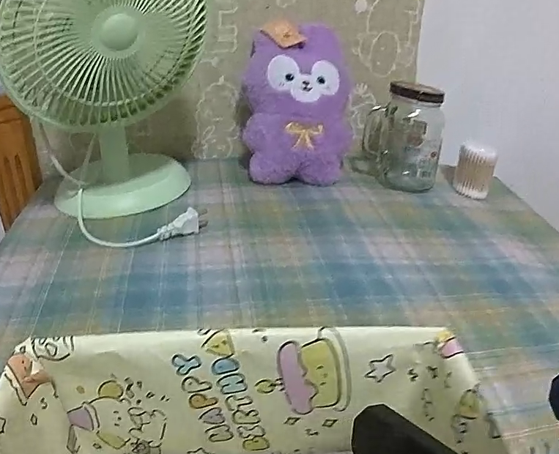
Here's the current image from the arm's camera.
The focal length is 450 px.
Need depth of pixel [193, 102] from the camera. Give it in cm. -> 60.8 cm.
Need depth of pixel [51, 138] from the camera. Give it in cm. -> 58.2 cm.
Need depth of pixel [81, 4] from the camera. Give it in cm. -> 33.9 cm.
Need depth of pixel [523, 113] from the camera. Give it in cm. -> 68.0 cm.
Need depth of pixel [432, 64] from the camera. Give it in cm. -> 62.9 cm.
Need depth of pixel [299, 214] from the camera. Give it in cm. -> 49.6 cm.
